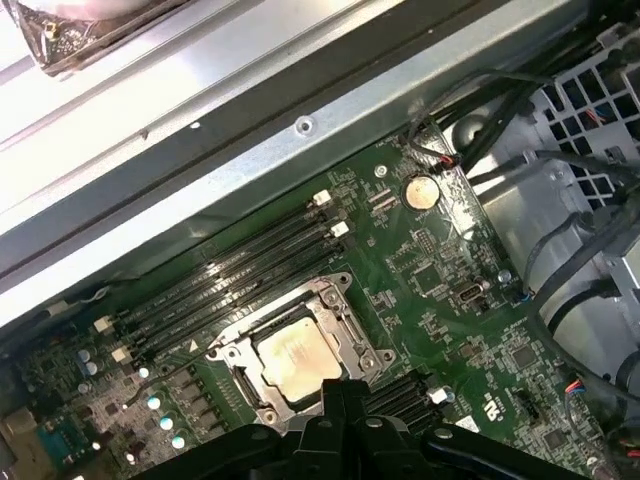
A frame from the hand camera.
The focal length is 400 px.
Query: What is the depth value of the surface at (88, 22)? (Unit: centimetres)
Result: 25.4 centimetres or so.
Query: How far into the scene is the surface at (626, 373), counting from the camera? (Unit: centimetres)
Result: 23.9 centimetres from the camera.
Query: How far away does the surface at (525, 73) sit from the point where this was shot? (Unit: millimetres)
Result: Looks like 228 millimetres.
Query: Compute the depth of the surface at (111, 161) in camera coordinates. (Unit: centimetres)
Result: Depth: 27.2 centimetres.
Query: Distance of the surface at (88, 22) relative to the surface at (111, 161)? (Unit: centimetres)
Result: 8.9 centimetres
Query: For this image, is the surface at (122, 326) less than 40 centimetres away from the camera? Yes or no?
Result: Yes.
